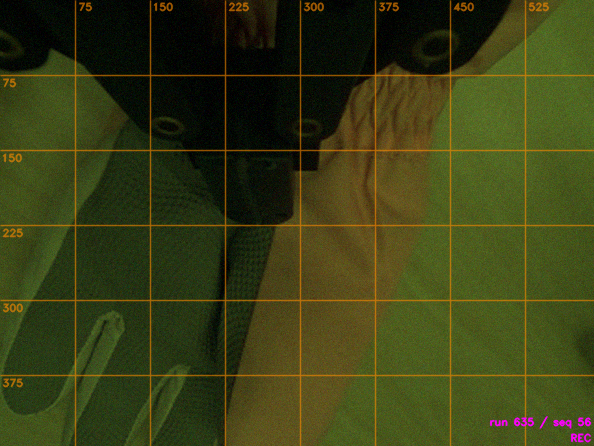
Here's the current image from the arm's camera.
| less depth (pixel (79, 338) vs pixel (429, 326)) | Pixel (79, 338). |
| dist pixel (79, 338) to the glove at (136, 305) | 2.7 cm. |
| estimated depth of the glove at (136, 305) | 12.9 cm. |
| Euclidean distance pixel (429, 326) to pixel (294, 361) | 8.0 cm. |
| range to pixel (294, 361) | 11.4 cm. |
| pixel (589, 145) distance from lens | 14.7 cm. |
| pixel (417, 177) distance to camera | 12.0 cm. |
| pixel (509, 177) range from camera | 14.8 cm. |
